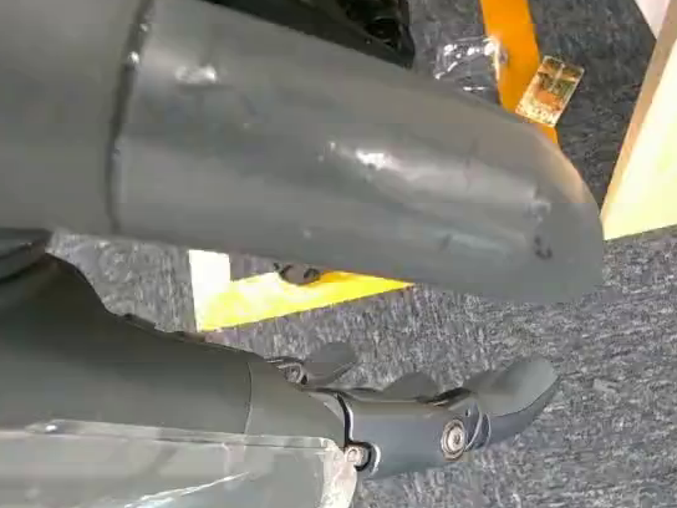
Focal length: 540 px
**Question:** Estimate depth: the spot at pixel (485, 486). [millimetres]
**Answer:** 630 millimetres

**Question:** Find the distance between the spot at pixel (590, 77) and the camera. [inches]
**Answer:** 25.9 inches

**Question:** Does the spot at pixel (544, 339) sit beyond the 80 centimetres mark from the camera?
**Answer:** no

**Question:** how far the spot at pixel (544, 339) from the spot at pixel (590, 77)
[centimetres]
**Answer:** 34.3 centimetres

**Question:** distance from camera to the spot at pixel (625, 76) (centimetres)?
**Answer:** 64.0 centimetres

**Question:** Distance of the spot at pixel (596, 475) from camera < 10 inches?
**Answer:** no

